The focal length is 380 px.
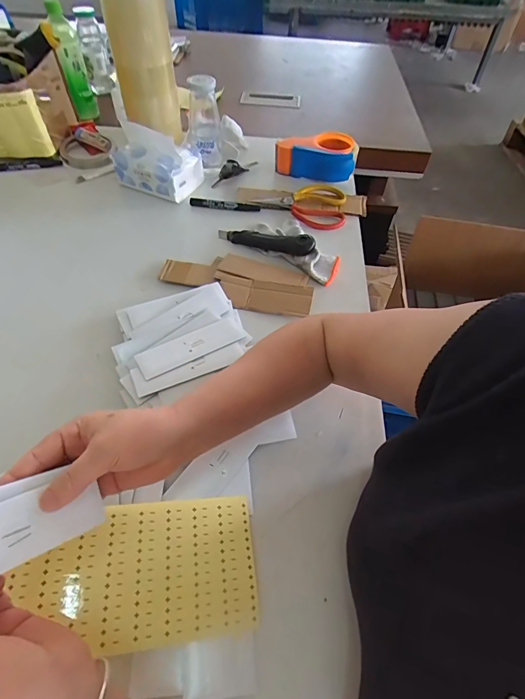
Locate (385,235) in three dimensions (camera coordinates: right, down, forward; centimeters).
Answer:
(35.5, -33.1, 109.9)

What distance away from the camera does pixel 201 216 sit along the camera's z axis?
690 millimetres

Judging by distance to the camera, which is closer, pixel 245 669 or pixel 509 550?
pixel 509 550

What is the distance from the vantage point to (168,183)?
67.4 cm

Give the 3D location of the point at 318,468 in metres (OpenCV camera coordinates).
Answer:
(0.063, 0.133, 0.424)

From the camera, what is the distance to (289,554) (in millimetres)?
371

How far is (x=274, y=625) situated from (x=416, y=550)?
0.569 feet

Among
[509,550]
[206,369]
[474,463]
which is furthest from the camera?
[206,369]

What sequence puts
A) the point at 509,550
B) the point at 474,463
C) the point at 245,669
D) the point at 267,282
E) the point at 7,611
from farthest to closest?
the point at 267,282
the point at 245,669
the point at 7,611
the point at 474,463
the point at 509,550

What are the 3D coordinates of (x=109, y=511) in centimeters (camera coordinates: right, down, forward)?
(-14.5, 15.3, 35.7)

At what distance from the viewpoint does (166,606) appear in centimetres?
32.6

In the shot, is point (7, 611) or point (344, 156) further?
point (344, 156)

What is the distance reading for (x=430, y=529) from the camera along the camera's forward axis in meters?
0.235

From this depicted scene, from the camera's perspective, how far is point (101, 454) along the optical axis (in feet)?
0.908

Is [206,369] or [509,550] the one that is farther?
[206,369]

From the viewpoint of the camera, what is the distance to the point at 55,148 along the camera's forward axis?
2.479ft

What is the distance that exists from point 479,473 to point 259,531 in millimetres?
237

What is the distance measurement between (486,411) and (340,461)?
0.227 metres

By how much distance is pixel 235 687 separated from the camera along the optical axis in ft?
1.015

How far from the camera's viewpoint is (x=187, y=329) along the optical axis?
501 mm

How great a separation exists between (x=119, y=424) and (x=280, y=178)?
2.115 feet

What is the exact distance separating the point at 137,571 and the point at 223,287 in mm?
372

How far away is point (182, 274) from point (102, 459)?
36.7 centimetres
